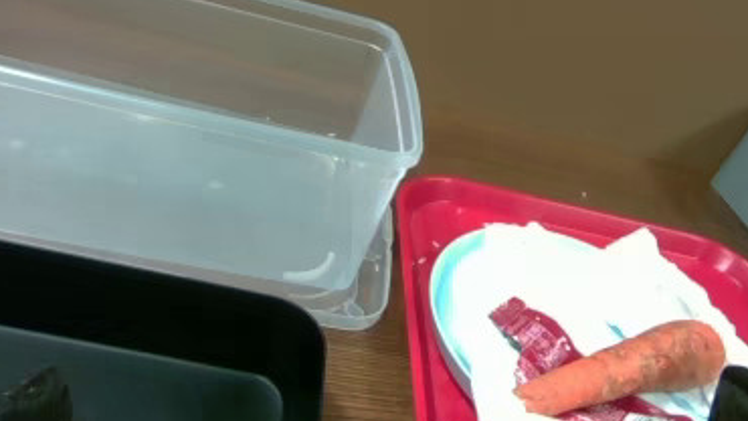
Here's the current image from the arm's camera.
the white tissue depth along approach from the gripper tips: 0.268 metres
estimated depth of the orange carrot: 0.347 metres
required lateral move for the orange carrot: Right
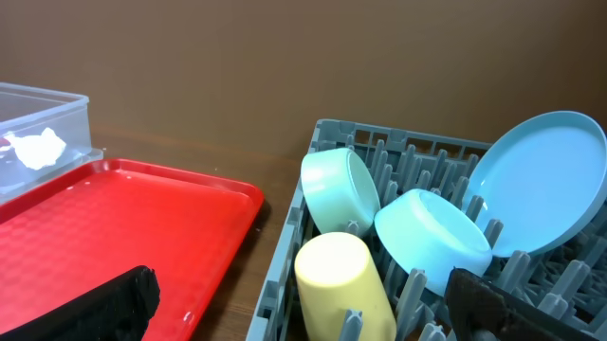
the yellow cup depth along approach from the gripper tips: 0.086 metres
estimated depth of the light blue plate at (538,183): 0.359 metres
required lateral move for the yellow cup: Right
